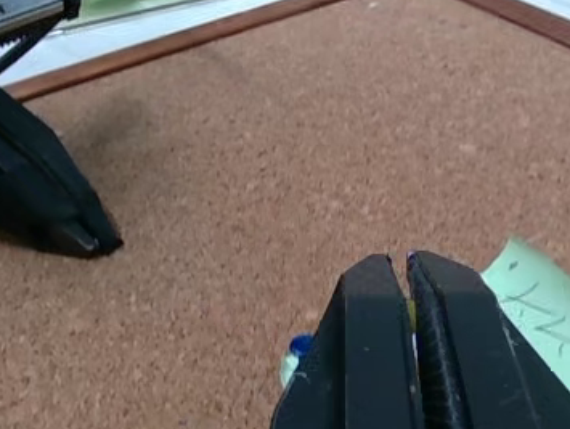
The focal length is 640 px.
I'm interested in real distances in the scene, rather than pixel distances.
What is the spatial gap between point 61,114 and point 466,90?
16.4 centimetres

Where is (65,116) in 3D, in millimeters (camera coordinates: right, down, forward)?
(-89, -40, 267)

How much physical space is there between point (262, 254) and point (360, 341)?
0.12 metres

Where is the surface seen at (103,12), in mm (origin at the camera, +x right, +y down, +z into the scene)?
(-105, -118, 379)

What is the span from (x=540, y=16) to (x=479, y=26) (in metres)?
0.03

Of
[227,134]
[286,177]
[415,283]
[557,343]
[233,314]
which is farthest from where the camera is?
[227,134]

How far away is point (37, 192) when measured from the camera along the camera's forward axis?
190 mm

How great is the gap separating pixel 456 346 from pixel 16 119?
17.0 centimetres

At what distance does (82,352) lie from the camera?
0.547 feet

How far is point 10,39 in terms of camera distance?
0.22 m

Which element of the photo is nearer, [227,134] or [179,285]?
[179,285]

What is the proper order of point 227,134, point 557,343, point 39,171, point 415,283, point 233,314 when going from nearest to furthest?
point 415,283
point 557,343
point 233,314
point 39,171
point 227,134

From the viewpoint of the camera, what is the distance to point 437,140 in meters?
0.22

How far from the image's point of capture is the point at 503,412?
0.06 metres

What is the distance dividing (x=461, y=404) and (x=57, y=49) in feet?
1.09

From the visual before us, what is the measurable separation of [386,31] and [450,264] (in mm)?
224

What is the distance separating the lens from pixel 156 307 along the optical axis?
0.18 m

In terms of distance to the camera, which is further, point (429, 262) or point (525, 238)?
point (525, 238)

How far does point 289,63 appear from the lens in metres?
0.28

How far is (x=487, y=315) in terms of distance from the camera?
74mm

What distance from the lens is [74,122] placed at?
26.2 cm

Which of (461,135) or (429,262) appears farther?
(461,135)

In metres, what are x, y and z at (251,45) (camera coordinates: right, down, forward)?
(-0.015, -0.078, 0.298)
